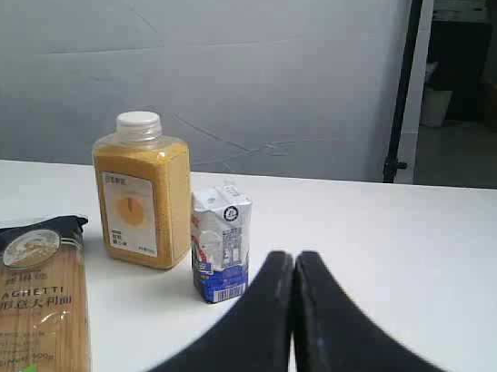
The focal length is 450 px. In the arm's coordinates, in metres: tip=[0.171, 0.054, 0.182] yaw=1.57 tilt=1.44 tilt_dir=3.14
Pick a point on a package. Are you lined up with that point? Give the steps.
Package: at (38, 318)
Where the gripper would land if lowered vertically: below the picture
Gap right in the picture ≈ -0.192 m
Gap up in the picture ≈ 0.181 m
Picture right, in the arm's axes = (cos(yaw), sin(yaw)) = (cos(1.57), sin(1.57)) = (0.001, 1.000)
Picture up, in the arm's axes = (-sin(yaw), cos(yaw)) = (-1.000, 0.001)
Move = gap right × picture right + gap up × picture up = -0.192 × (0.001, 1.000) + 0.181 × (-1.000, 0.001) = (-0.181, -0.192) m
Target = tip + move = (0.171, 0.054) + (-0.181, -0.192) = (-0.010, -0.138) m
Distance to move = √((-0.181)² + (-0.192)²) = 0.264 m
Lined up (within 0.02 m)? 0.264 ≥ 0.02, so no
